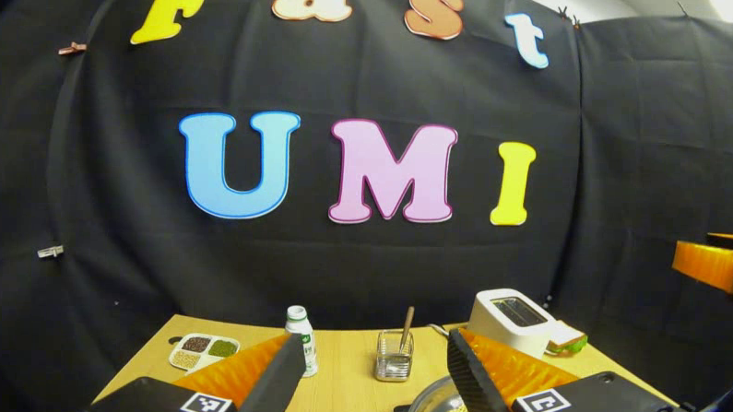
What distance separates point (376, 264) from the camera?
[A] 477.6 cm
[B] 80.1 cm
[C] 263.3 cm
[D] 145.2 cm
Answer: B
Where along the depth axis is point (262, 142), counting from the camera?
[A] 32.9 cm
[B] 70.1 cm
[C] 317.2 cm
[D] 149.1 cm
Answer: B
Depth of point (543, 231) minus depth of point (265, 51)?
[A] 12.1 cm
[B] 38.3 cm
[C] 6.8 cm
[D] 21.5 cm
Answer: D
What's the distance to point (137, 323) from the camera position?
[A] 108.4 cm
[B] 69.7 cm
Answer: B
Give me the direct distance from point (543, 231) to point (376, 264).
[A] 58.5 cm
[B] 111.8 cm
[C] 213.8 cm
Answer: A
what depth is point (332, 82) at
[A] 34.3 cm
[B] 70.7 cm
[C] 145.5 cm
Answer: B
